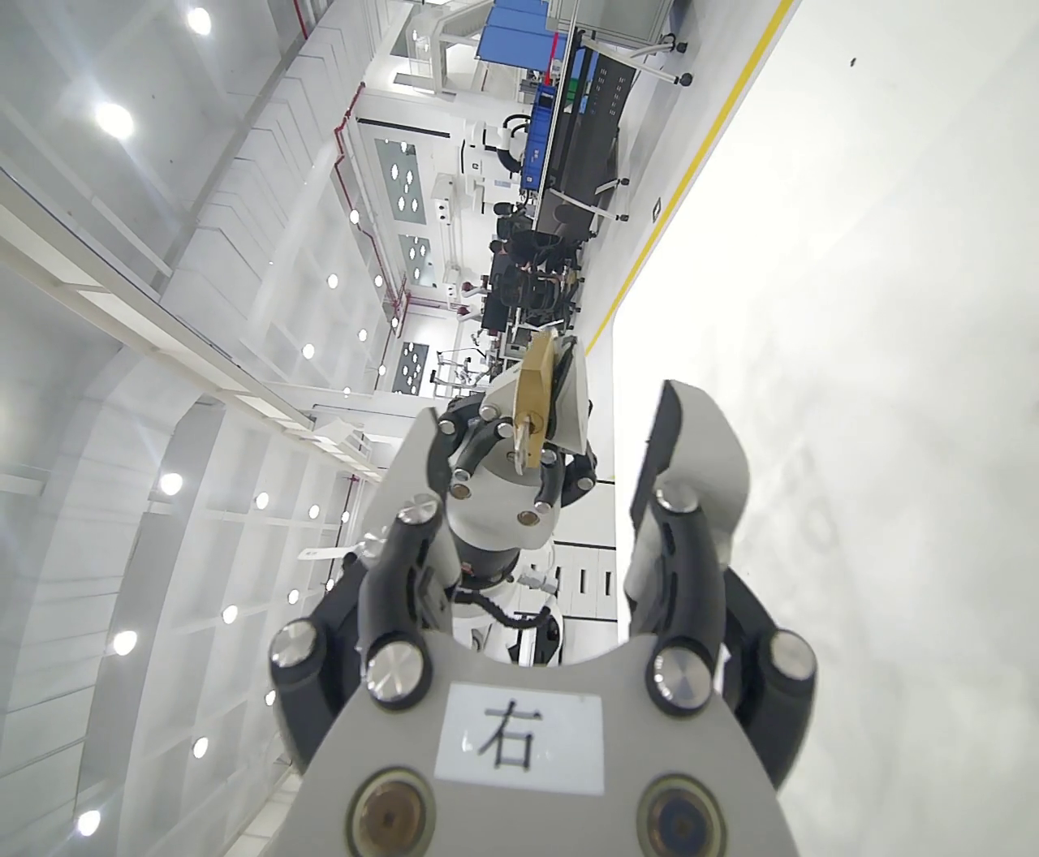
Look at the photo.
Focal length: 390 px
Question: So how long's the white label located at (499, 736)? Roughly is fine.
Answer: 0.02 meters.

